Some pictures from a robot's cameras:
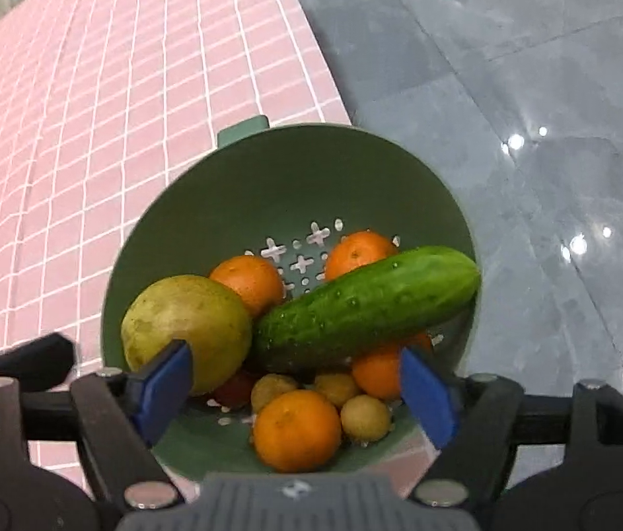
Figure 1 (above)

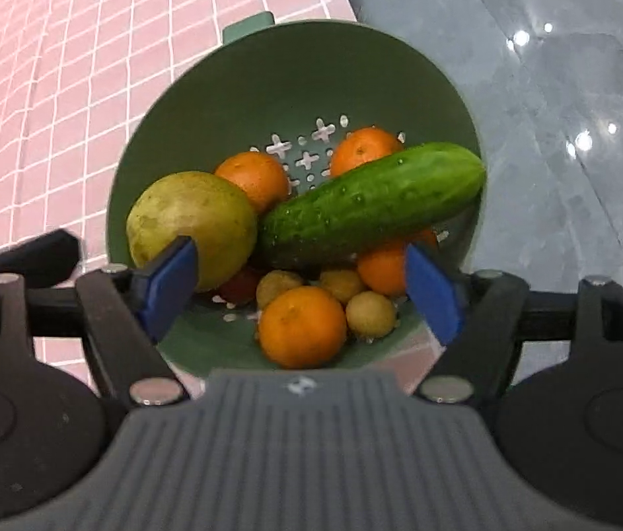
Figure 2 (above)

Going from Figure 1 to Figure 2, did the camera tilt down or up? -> Down.
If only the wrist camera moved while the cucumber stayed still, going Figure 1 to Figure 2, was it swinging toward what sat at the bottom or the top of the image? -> The bottom.
